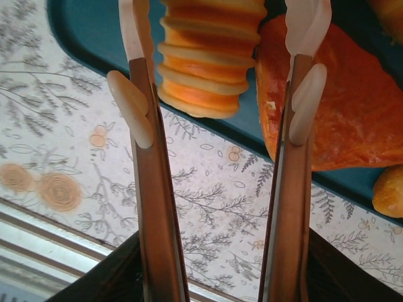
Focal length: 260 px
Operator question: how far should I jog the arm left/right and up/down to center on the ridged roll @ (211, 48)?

6 mm to the left and 55 mm up.

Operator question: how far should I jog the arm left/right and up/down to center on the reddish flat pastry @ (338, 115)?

72 mm to the right and 17 mm up.

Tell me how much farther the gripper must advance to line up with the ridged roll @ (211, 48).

95 mm.

